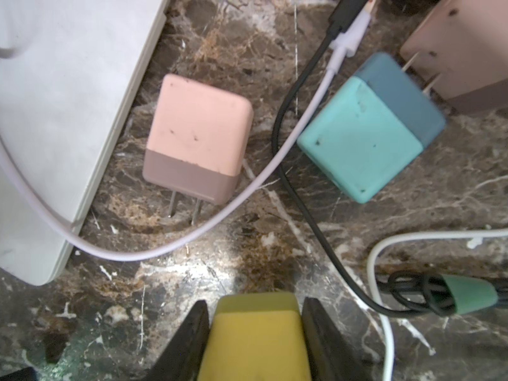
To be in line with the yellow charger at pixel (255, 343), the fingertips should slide 0.1 cm to the left.
